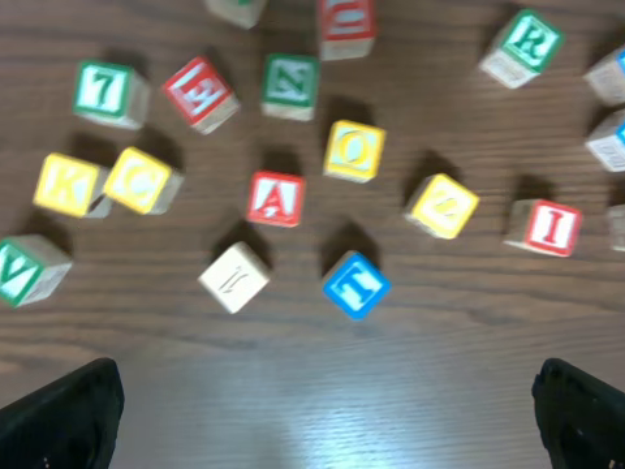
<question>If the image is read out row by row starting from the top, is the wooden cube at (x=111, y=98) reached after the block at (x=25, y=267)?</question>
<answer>no</answer>
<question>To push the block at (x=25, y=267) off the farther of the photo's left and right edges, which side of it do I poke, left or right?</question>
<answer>left</answer>
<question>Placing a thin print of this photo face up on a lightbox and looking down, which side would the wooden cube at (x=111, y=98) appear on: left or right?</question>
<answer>left</answer>
